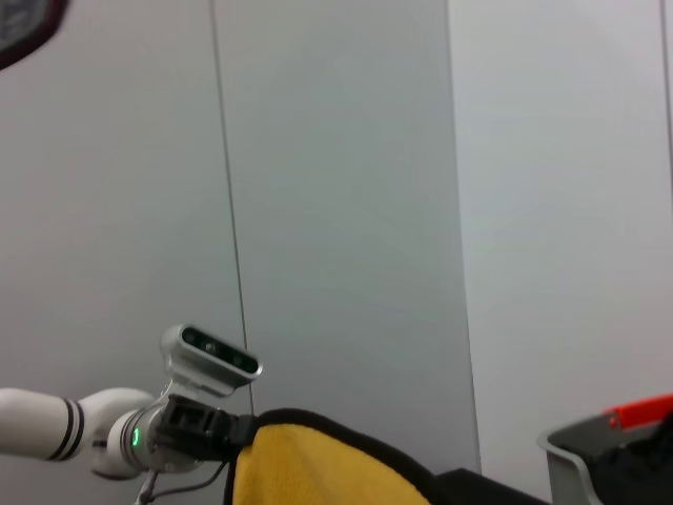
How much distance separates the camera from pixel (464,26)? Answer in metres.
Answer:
~1.010 metres
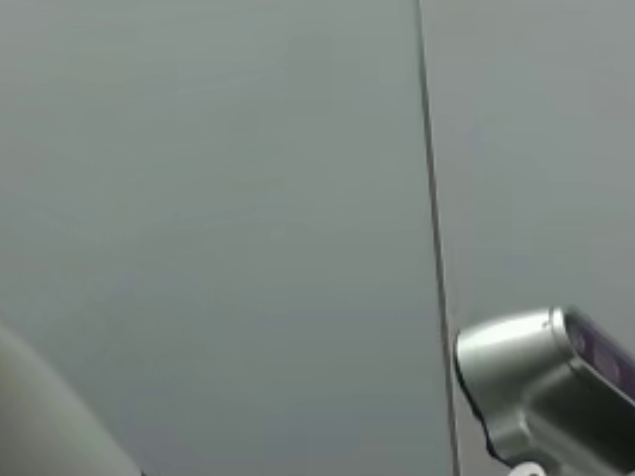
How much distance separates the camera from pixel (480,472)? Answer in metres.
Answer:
~0.801 metres
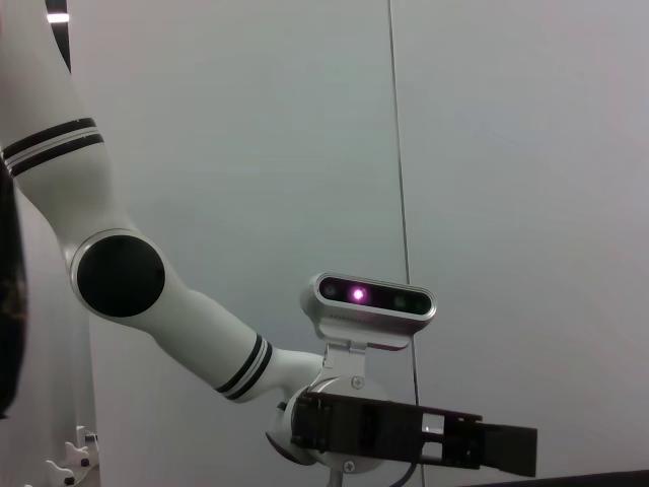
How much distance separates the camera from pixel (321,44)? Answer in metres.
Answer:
~0.806 metres
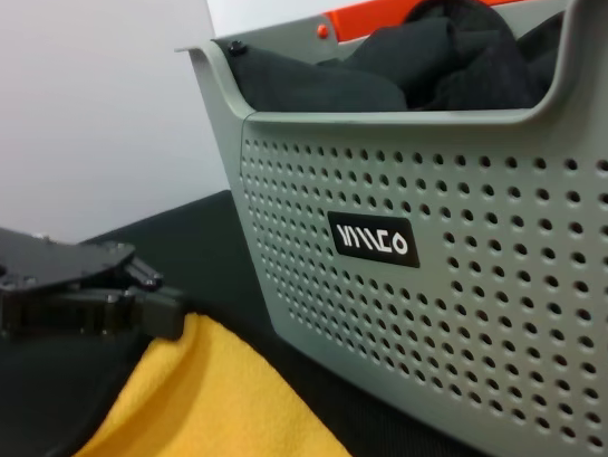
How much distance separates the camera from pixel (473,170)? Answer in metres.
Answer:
~0.243 metres
